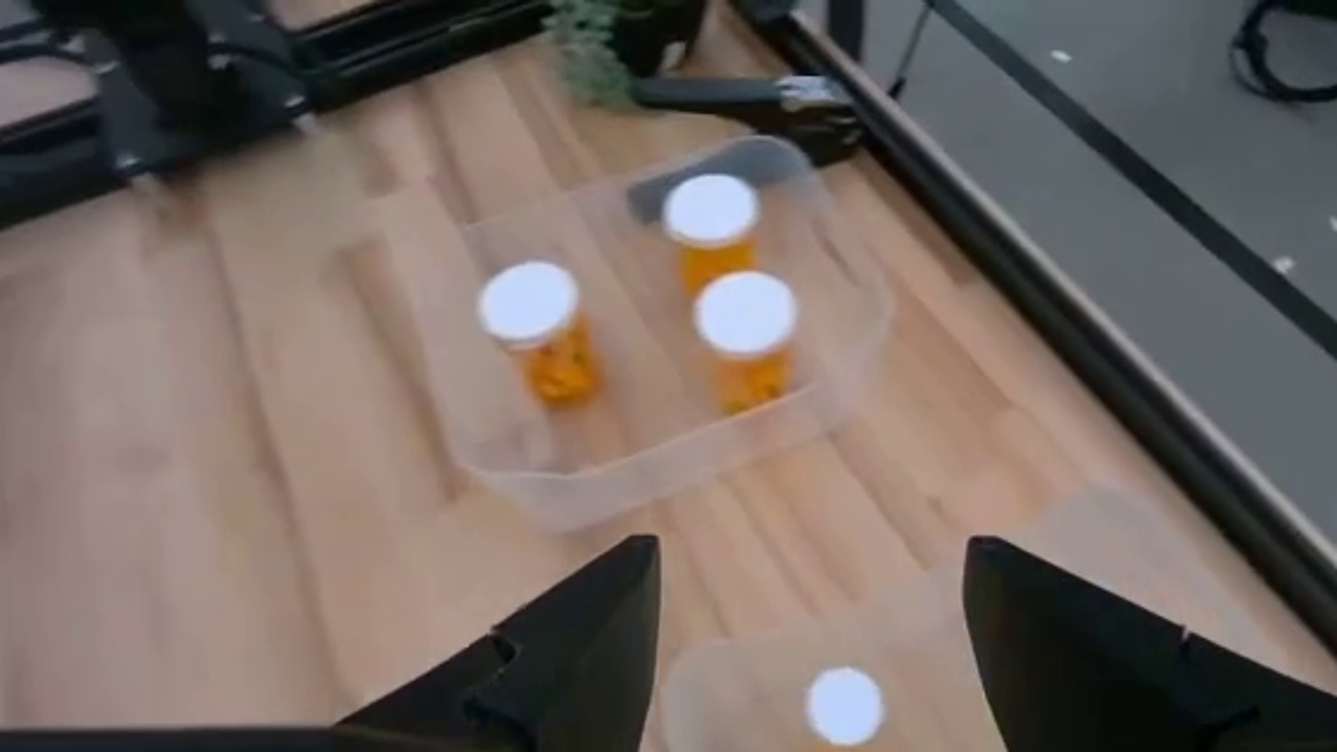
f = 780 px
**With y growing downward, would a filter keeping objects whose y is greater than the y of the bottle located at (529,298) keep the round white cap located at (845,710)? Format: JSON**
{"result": "yes"}

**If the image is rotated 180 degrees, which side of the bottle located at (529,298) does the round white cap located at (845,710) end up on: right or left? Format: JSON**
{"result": "left"}

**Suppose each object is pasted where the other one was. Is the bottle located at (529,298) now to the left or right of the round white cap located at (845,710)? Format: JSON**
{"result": "right"}

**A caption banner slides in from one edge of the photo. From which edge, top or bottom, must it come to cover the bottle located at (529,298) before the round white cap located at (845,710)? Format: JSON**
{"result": "top"}

